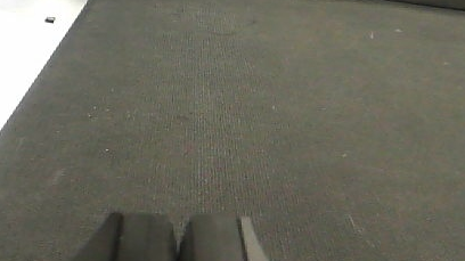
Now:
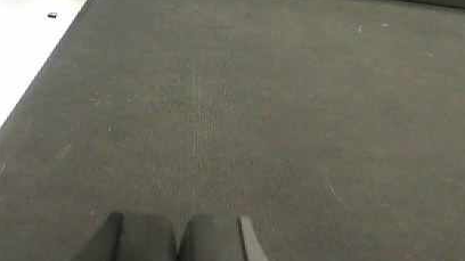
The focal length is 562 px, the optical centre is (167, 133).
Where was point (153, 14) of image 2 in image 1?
[155, 19]
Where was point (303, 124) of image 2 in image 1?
[315, 142]
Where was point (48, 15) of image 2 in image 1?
[45, 20]
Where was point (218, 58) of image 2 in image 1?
[223, 67]
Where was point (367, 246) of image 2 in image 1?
out of view
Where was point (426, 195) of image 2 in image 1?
[452, 224]
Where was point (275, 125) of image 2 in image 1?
[285, 143]
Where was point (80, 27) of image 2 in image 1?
[78, 34]
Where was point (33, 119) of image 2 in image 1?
[25, 136]
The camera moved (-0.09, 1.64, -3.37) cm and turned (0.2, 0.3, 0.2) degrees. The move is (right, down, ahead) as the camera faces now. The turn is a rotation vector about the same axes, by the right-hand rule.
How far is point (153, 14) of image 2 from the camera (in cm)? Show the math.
In image 1: (155, 19)
Lens distortion: small
With the camera's turn undone = (155, 19) rotated by (-0.2, -0.3, -0.2) degrees = (152, 21)
Disparity in y = 21 - 14 = 7 px, too small to triangulate
Depth: about 79.5 cm
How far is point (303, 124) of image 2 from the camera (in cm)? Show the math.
In image 1: (315, 142)
Lens distortion: small
With the camera's turn undone = (315, 142) rotated by (-0.2, -0.3, -0.2) degrees = (312, 143)
Disparity in y = 143 - 124 = 19 px
Pixels from centre = 143 - 133 = 10 px
Depth = (focal length * move down - pixels from centre * move ahead) / disparity = (562 * 1.64 - 10 * (-3.37)) / 19 = (921.68 - (-33.7)) / 19 = 955.38 / 19 = 50.3 cm
